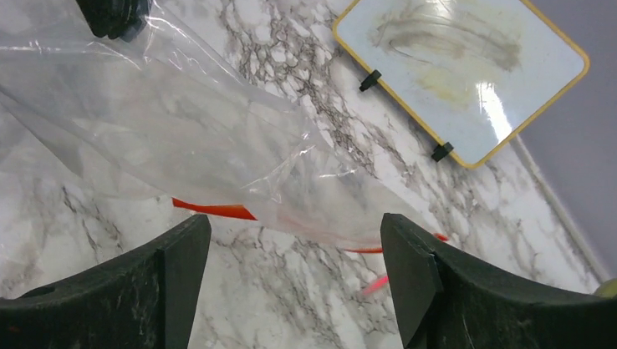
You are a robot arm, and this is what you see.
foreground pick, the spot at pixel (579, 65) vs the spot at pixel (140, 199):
spot at pixel (140, 199)
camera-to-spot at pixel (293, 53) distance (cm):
53.5
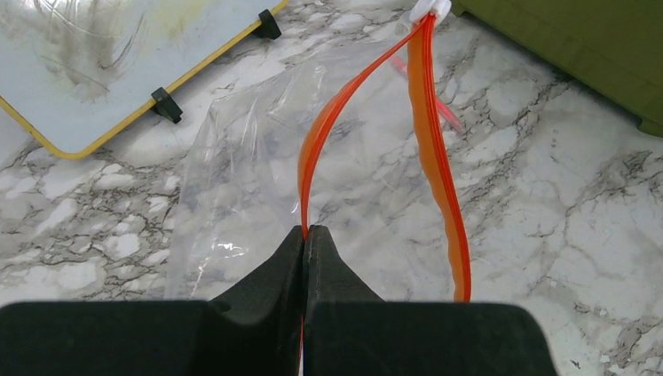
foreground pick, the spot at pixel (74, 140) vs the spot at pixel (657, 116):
spot at pixel (74, 140)
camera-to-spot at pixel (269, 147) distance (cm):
38.6
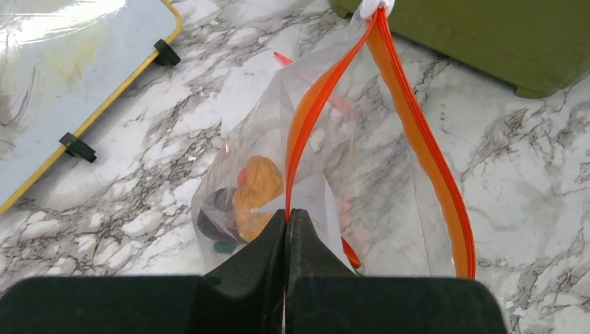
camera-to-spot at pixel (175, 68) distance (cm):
43.2
